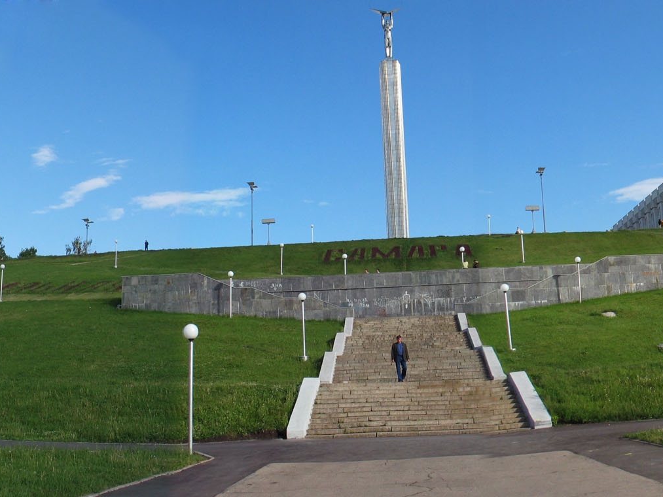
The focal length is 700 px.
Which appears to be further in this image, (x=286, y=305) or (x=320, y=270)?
(x=320, y=270)

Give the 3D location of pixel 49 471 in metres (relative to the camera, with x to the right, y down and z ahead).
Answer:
(-4.22, 3.34, 10.60)

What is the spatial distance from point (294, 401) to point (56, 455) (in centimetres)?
730

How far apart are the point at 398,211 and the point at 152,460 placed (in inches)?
2330

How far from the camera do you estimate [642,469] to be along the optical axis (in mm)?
10212

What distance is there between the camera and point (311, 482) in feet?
34.2

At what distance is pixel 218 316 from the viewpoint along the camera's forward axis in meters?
31.3

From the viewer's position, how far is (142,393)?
61.9 ft

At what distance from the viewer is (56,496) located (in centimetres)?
944

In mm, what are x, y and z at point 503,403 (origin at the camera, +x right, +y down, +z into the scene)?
(4439, 4008, 18020)

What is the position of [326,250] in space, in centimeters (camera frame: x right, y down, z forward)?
(-35, 15, 5714)

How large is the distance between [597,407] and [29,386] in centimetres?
1514

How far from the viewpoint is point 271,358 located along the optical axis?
23.4m

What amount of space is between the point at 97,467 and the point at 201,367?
11.2 m

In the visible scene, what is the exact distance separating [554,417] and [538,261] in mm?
29425

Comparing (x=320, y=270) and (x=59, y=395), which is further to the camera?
(x=320, y=270)

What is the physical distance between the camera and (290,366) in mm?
22462

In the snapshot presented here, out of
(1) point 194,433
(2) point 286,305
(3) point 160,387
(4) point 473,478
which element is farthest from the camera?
(2) point 286,305

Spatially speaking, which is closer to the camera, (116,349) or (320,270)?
(116,349)

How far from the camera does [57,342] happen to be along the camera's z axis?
26145mm

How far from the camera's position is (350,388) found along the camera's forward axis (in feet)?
65.1

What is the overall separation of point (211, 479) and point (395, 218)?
5988 cm

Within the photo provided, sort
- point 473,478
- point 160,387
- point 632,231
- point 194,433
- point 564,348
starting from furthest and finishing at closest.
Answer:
1. point 632,231
2. point 564,348
3. point 160,387
4. point 194,433
5. point 473,478
